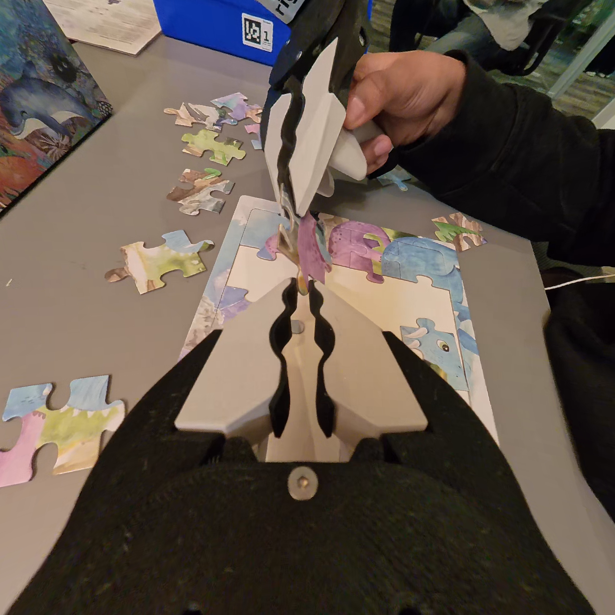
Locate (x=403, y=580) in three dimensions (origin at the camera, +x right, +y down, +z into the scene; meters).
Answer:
(0.015, 0.041, 0.039)

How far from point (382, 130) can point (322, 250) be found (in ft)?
0.43

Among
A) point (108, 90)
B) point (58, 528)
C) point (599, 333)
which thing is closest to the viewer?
point (58, 528)

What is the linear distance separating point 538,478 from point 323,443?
14.4cm

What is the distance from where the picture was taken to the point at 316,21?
0.16 meters

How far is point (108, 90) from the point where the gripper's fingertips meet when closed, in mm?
334

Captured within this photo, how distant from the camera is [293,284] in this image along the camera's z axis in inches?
5.02

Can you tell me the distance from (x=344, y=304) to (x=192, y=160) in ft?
0.78

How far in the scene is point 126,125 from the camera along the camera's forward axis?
25.8 cm

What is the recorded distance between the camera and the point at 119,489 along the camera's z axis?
0.05 meters

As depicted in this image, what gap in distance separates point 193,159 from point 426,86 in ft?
0.69

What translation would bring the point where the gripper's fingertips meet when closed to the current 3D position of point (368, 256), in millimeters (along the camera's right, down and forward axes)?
(55, -32, 81)

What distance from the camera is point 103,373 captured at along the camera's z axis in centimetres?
15.1

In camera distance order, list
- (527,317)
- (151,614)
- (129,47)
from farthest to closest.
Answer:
(129,47), (527,317), (151,614)

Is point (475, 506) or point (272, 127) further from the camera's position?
point (272, 127)

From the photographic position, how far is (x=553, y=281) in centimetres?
27.7

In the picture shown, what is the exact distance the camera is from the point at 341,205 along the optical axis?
26.0 centimetres

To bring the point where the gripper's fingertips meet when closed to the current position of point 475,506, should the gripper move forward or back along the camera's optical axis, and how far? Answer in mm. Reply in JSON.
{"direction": "back", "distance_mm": 102}

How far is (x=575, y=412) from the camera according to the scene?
186 mm

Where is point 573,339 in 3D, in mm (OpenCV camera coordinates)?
(218, 26, 212)

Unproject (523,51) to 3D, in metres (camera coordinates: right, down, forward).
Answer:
(1.134, -1.347, 1.357)

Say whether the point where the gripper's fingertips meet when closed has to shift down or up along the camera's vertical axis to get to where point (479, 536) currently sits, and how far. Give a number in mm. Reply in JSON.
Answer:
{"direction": "down", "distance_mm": 53}

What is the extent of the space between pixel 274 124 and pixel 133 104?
0.700 feet

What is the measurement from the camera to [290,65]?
0.18 metres

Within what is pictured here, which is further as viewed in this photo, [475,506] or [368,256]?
[368,256]

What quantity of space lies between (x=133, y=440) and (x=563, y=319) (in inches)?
12.21

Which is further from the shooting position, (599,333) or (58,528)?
(599,333)
